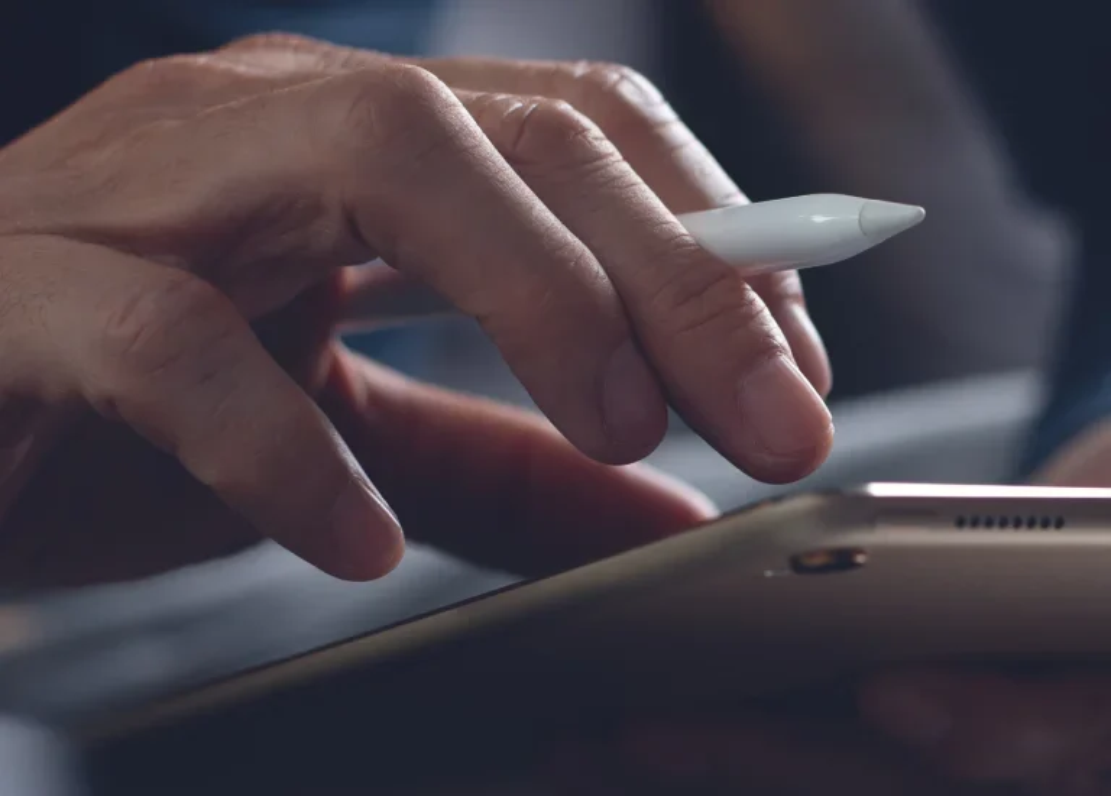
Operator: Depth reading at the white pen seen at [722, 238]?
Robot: The white pen seen at [722, 238] sits about 0.269 metres away.
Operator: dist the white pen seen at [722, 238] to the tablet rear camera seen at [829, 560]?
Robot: About 0.070 metres, straight-line.
